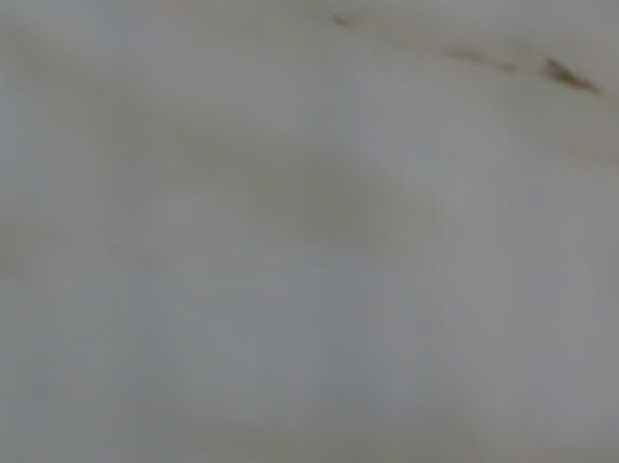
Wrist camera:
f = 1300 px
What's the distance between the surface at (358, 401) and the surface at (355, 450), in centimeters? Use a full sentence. distance from the surface at (358, 401) to the surface at (355, 450) is roughly 1.1cm
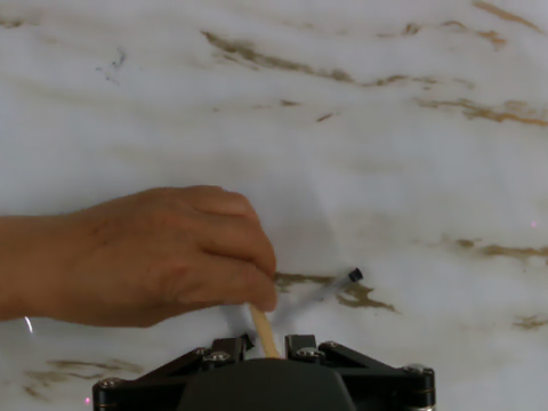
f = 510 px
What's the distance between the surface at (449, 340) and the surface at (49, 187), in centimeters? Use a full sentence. distance from the surface at (449, 340) to the surface at (49, 187) is roughly 27.8cm
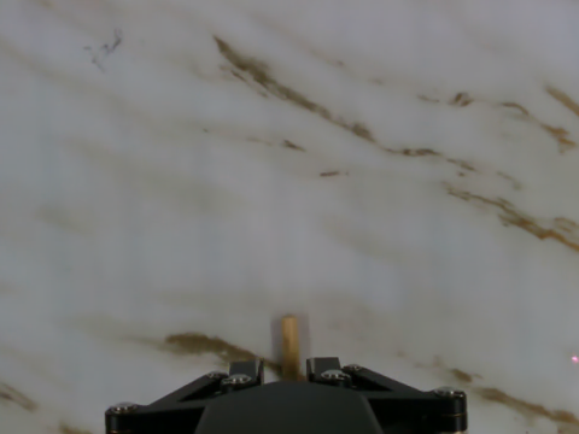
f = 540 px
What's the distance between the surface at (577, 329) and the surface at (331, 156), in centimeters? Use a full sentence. distance from the surface at (577, 329) to the surface at (331, 156) is roughly 15.6cm
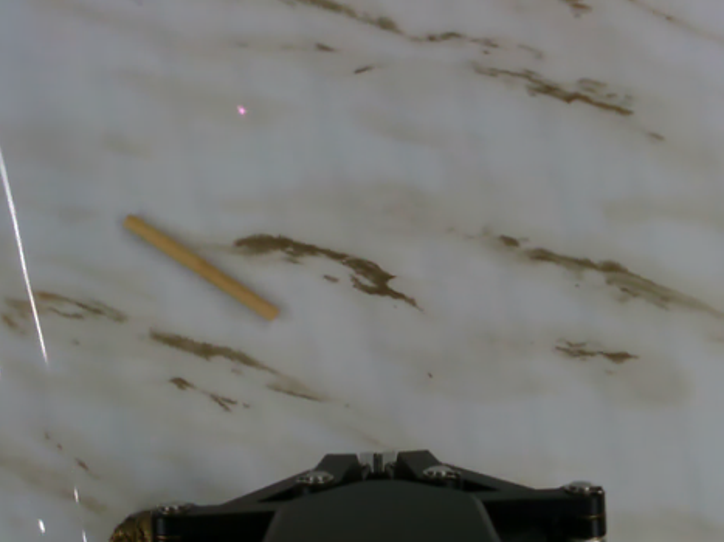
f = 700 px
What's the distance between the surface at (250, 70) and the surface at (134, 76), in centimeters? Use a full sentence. distance from the surface at (250, 70) to the surface at (134, 76) is roughly 6.6cm
